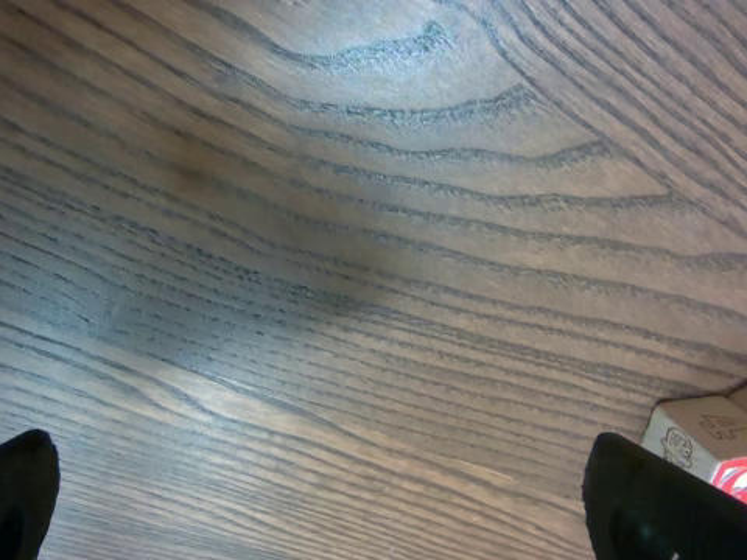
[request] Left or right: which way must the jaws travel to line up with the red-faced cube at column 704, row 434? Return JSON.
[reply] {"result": "right"}
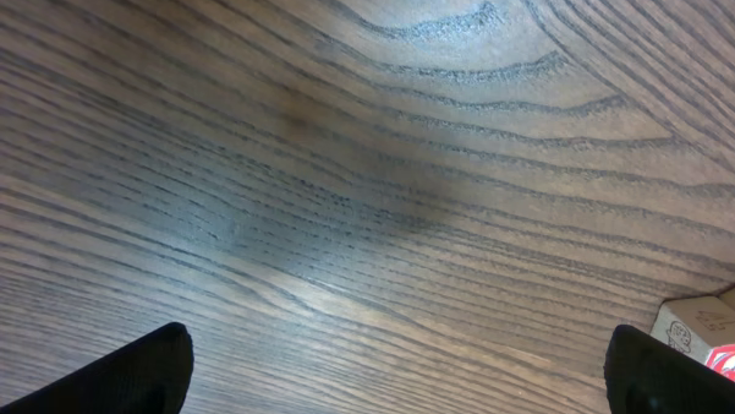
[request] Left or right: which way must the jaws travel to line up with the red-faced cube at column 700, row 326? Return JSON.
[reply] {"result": "right"}
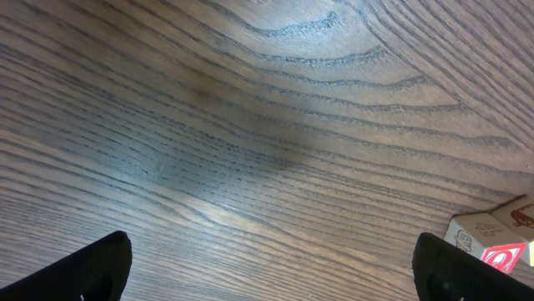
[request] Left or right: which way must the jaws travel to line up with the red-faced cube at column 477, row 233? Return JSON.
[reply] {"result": "right"}
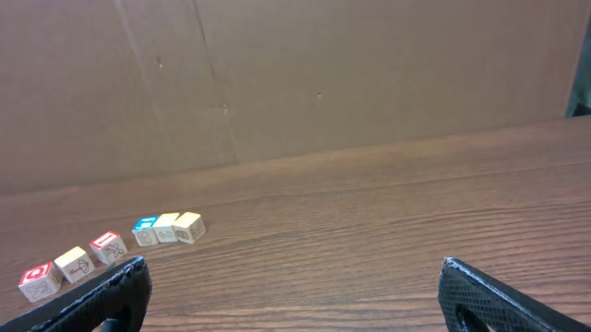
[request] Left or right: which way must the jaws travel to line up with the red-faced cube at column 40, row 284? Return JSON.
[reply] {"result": "left"}
